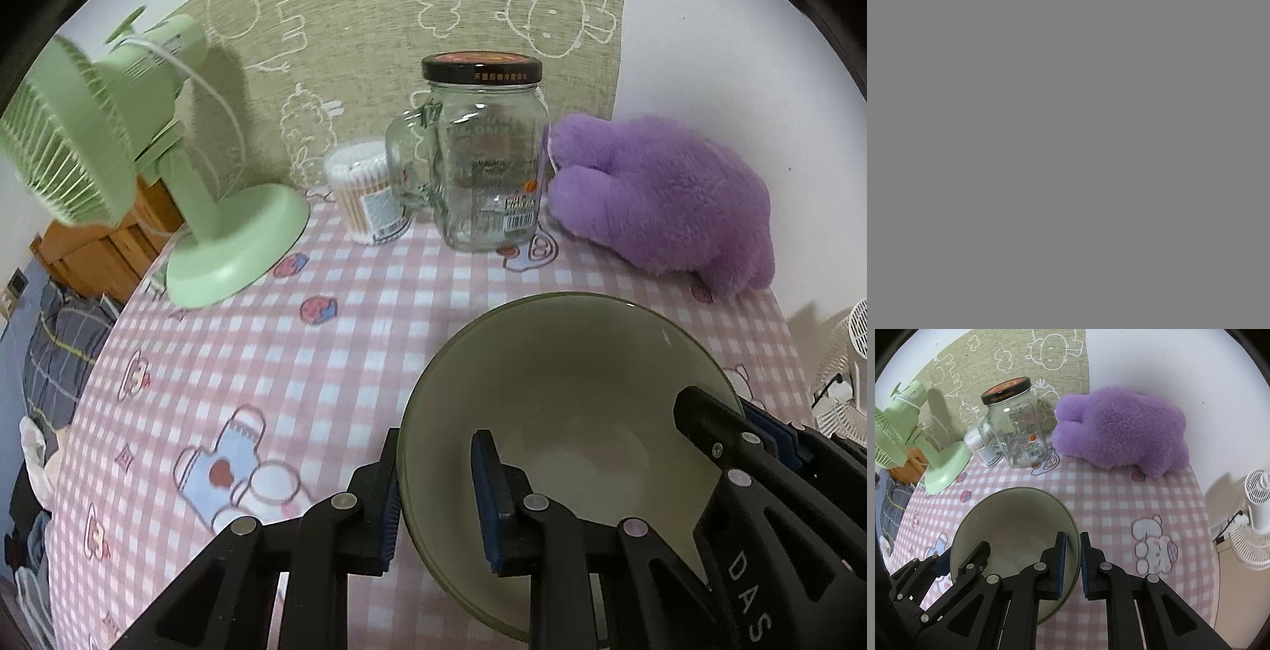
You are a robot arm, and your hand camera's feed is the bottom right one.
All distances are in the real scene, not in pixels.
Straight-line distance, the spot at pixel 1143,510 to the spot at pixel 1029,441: 18.8 cm.
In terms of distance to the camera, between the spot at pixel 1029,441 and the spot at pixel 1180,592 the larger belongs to the spot at pixel 1029,441.
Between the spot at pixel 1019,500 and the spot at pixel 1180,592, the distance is 21.9 cm.
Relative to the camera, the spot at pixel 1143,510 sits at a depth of 18.9 cm.
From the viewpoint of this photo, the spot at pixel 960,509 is 21.9 cm away.
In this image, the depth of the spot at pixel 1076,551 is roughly 10.2 cm.
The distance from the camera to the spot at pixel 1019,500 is 14.4 cm.
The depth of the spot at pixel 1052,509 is 13.1 cm.
